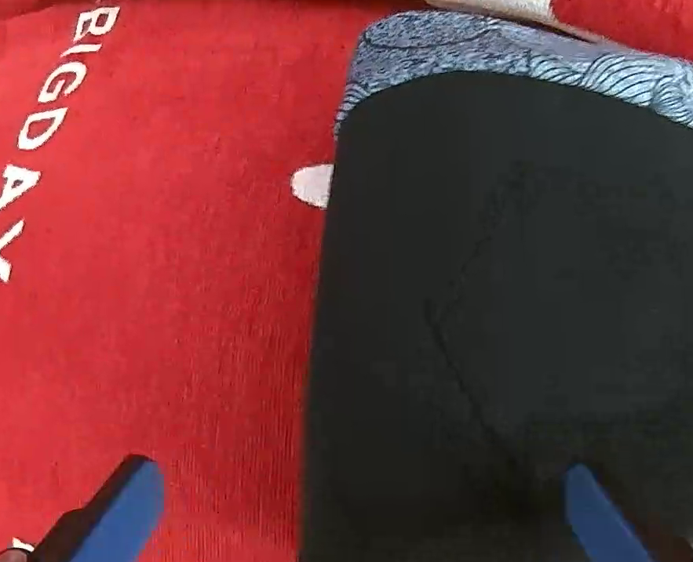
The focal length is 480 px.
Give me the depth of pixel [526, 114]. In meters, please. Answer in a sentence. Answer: It's 0.158 m away.
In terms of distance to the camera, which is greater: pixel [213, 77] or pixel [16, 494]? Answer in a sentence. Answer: It would be pixel [213, 77].
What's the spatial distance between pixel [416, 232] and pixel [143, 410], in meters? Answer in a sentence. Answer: It's about 0.134 m.
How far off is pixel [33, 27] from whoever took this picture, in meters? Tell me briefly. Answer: 0.271 m or so.
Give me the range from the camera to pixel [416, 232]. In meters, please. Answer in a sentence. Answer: I'd estimate 0.146 m.
